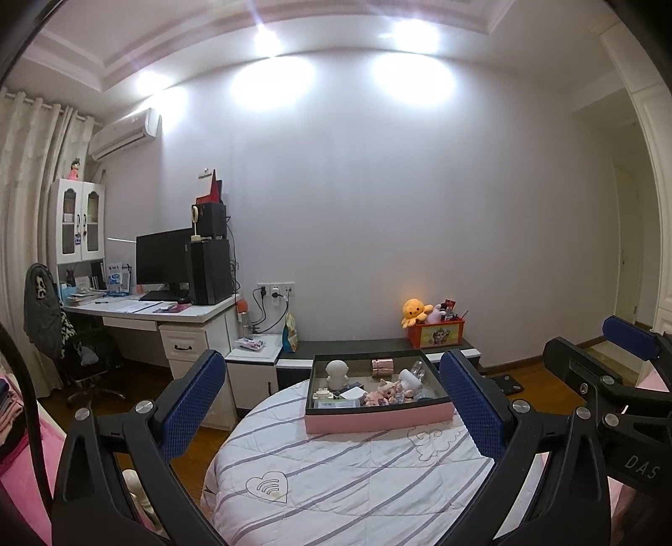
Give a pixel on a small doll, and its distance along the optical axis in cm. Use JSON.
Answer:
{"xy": [389, 391], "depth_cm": 45.8}

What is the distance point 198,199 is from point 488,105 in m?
2.161

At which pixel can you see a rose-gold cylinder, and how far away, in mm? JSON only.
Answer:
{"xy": [382, 366], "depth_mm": 572}

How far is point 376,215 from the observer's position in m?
1.521

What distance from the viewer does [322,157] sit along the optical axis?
1492 mm

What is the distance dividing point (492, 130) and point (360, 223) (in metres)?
1.281

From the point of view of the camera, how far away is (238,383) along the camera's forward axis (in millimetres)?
1291

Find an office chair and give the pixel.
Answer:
[51, 319]

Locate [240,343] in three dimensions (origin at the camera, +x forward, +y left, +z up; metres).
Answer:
(1.401, 0.517, -0.387)

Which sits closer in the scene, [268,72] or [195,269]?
[195,269]

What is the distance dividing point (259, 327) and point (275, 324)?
112 mm

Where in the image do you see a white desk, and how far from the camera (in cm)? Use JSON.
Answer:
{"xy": [177, 311], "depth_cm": 116.3}

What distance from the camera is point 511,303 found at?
1.548 metres

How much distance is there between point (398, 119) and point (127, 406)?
2.694m

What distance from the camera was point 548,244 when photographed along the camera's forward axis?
1477mm

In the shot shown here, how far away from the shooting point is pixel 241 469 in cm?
29.3

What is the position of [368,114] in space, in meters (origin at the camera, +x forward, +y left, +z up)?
(1.446, -0.250, 1.066)

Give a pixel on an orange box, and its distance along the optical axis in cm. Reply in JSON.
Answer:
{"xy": [437, 334], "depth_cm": 138.4}

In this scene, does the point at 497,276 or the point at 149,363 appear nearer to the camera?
the point at 497,276

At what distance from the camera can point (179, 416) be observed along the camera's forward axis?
6.8cm

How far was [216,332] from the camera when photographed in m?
1.224

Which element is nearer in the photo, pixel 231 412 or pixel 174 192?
pixel 231 412

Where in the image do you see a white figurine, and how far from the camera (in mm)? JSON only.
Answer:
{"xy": [338, 372], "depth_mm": 528}
